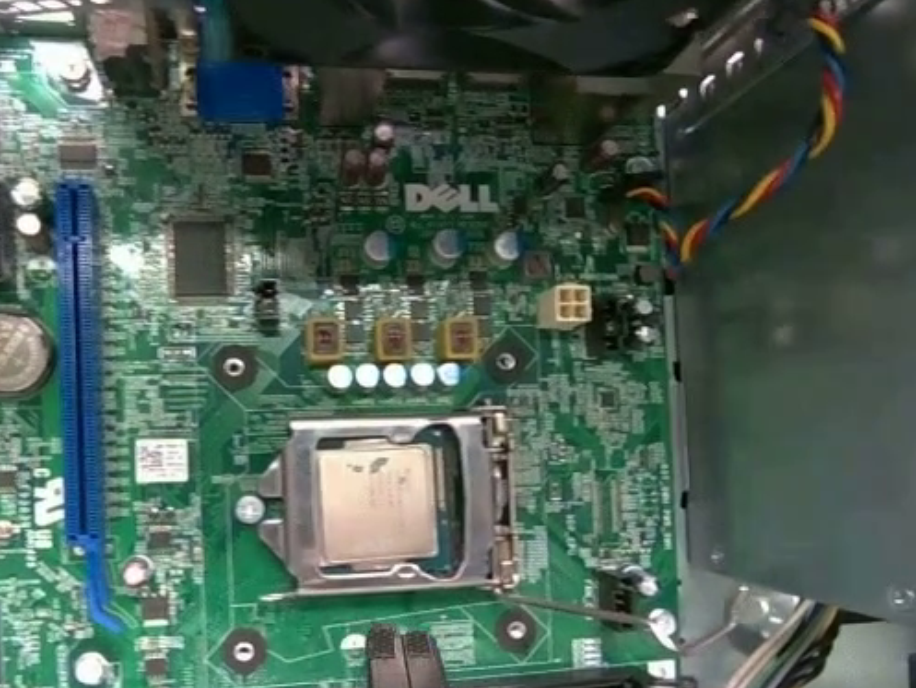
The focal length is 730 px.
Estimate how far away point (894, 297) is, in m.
0.148
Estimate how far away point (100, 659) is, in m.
0.190
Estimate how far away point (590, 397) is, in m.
0.212
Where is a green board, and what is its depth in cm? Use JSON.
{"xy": [588, 412], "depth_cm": 21.1}
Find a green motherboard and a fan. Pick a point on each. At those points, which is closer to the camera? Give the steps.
Green motherboard: pixel (316, 283), depth ≈ 20.1 cm
Fan: pixel (594, 24), depth ≈ 14.7 cm
Compare the depths: 14.7 < 20.1
Closer: fan
